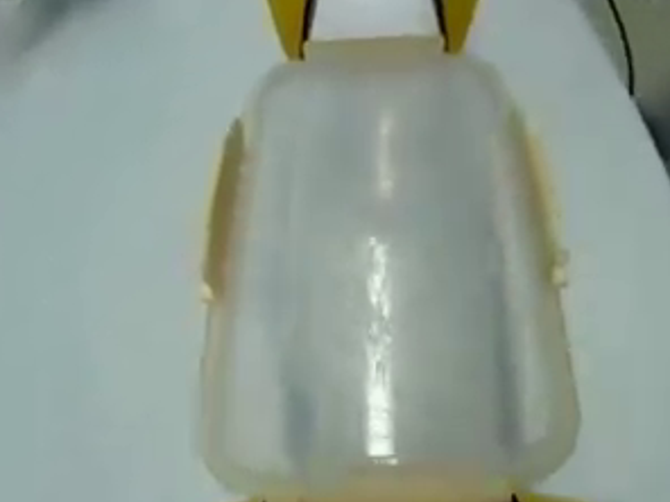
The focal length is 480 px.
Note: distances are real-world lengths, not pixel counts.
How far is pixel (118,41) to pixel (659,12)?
~224.0 cm
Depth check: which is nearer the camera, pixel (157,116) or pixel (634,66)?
pixel (157,116)
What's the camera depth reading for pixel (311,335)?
~19.9 cm
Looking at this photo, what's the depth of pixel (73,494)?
~22.3 cm
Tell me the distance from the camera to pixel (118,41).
~43.6 cm
